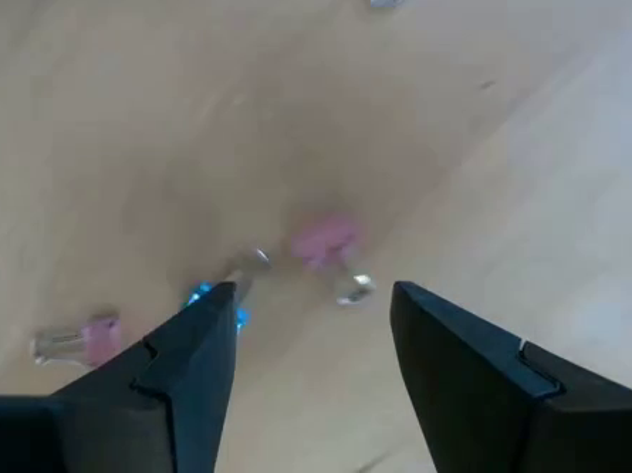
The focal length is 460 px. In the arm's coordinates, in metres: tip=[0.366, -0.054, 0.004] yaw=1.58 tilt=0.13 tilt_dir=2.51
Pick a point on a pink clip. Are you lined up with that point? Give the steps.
Pink clip: pixel (327, 240)
Where the gripper would land: (294, 280)
Error right in the image ≈ 0.008 m
Error up in the image ≈ 0.011 m
Image right, in the arm's axes = (cos(yaw), sin(yaw)) = (cos(1.58), sin(1.58)) = (-0.009, 1.000)
Image up, in the arm's axes = (-sin(yaw), cos(yaw)) = (-1.000, -0.009)
Move = error right · image right + error up · image up = 0.008 · (-0.009, 1.000) + 0.011 · (-1.000, -0.009) = (-0.011, 0.008) m
Goal = tip + move = (0.366, -0.054) + (-0.011, 0.008) = (0.355, -0.046) m
Length of the move = √((-0.011)² + 0.008²) = 0.014 m
Lined up (within 0.02 m)? 0.014 < 0.02, so yes
